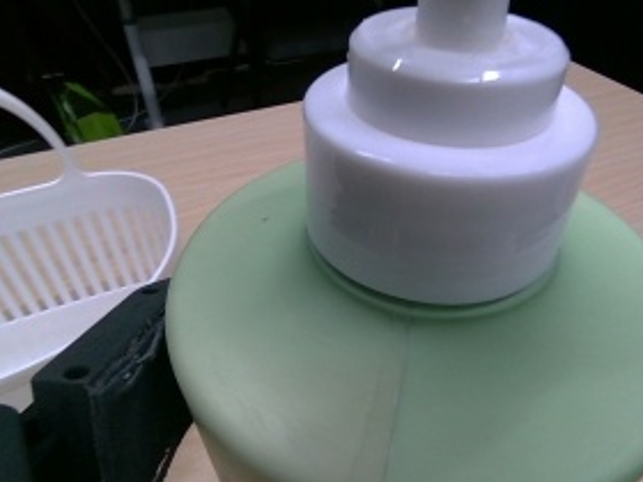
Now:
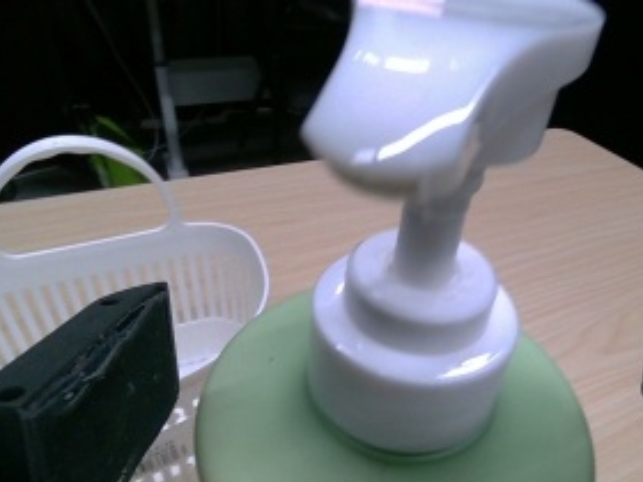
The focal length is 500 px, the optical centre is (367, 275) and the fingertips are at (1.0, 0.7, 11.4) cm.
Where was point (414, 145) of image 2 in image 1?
out of view
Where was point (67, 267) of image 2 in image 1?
out of view
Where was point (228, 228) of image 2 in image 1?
[139, 177]
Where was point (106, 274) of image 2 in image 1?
out of view
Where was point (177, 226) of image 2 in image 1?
[77, 177]
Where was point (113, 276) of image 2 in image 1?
[8, 241]
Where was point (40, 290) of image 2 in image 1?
out of view
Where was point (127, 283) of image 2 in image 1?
[28, 248]
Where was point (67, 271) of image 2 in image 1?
out of view
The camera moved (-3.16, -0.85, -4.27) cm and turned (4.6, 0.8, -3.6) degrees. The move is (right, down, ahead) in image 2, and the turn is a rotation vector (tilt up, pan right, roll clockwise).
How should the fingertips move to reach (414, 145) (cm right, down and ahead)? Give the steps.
Same point in image 1: out of view, so can't triangulate
Depth by eye ~ 6.5 cm
Right of the camera = (x - centre x) * depth / focal length = (414 - 367) * 6.5 / 500 = 0.6 cm
Down from the camera = (y - centre y) * depth / focal length = (145 - 275) * 6.5 / 500 = -1.7 cm
From the fingertips = (right, down, depth) - fingertips = (0.6, -1.7, 6.5) - (1.0, 0.7, 11.4) = (-0.4, -2.4, -4.9) cm
Would closing now pinch that exact spot? no
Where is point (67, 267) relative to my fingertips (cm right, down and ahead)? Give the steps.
Same point in image 1: out of view, so can't triangulate
Depth by eye ~ 26.3 cm
Right of the camera = (x - centre x) * depth / focal length = (67 - 367) * 26.3 / 500 = -15.8 cm
Down from the camera = (y - centre y) * depth / focal length = (267 - 275) * 26.3 / 500 = -0.4 cm
From the fingertips = (right, down, depth) - fingertips = (-15.8, -0.4, 26.3) - (1.0, 0.7, 11.4) = (-16.8, -1.1, 14.9) cm
Would closing now pinch that exact spot? no
